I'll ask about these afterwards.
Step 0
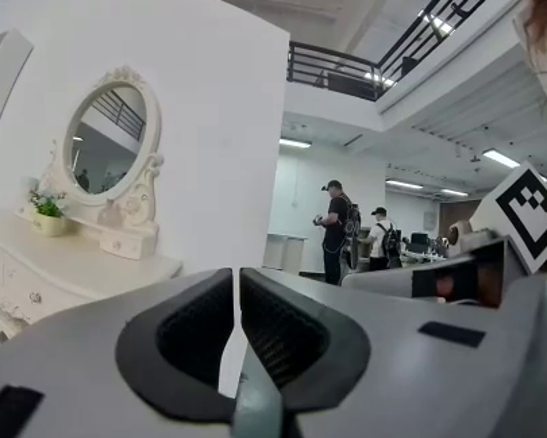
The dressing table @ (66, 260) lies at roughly 42.3 centimetres from the camera.
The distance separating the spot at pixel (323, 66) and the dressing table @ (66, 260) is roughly 365.3 centimetres.
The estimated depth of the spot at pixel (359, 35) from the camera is 311.9 centimetres.
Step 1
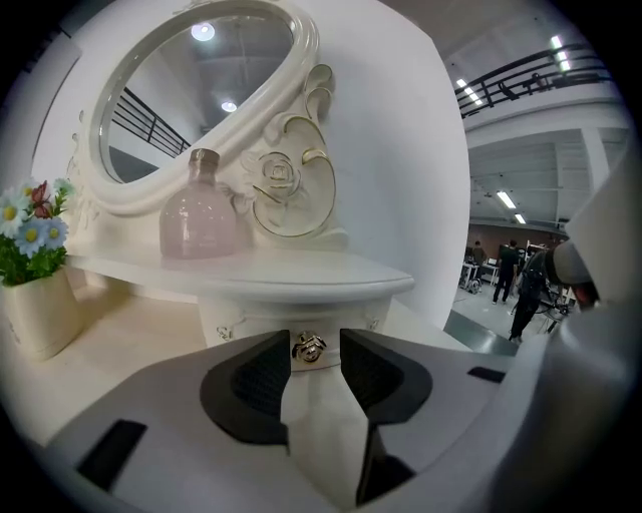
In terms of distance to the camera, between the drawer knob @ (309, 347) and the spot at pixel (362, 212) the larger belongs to the spot at pixel (362, 212).
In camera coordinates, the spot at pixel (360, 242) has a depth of 28.2 centimetres.
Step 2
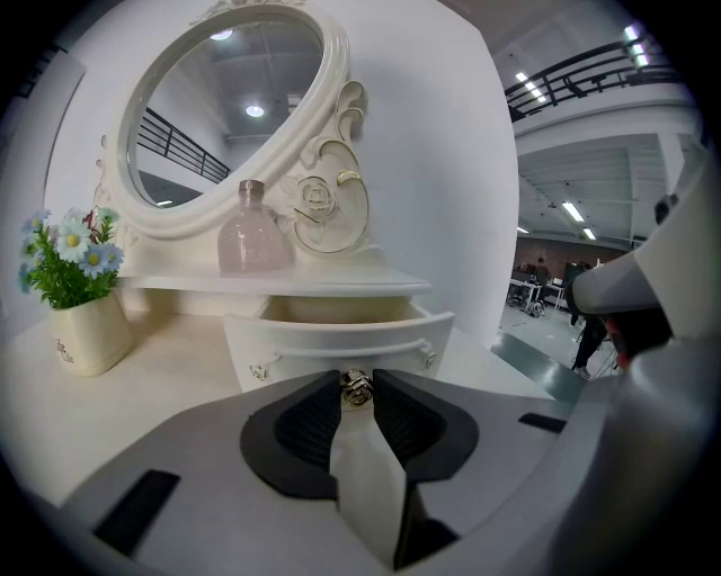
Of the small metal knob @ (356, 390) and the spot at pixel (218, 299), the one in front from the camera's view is the small metal knob @ (356, 390).
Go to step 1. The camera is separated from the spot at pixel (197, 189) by 11.1 centimetres.
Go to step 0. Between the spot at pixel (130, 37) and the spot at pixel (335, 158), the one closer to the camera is the spot at pixel (130, 37).
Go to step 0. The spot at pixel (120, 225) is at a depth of 70.8 centimetres.
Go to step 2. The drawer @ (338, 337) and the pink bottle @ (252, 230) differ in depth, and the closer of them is the drawer.
